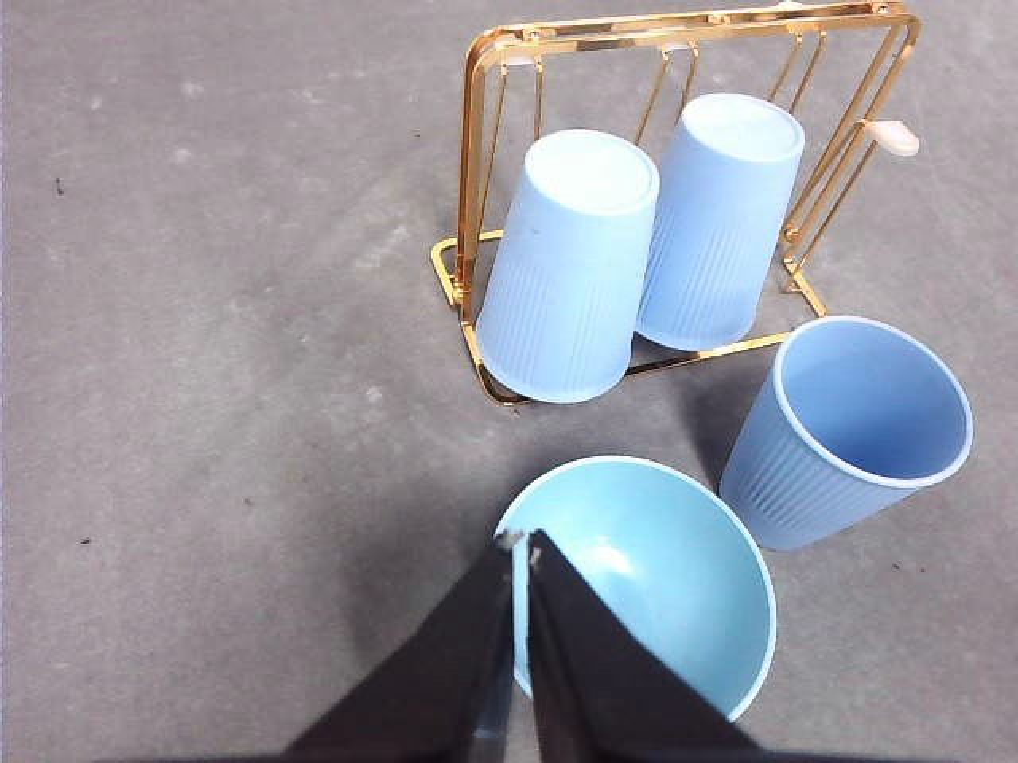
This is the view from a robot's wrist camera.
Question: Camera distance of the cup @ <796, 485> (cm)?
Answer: 31.4cm

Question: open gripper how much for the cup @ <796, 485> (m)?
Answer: 0.083m

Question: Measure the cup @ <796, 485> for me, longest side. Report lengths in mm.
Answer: 116mm

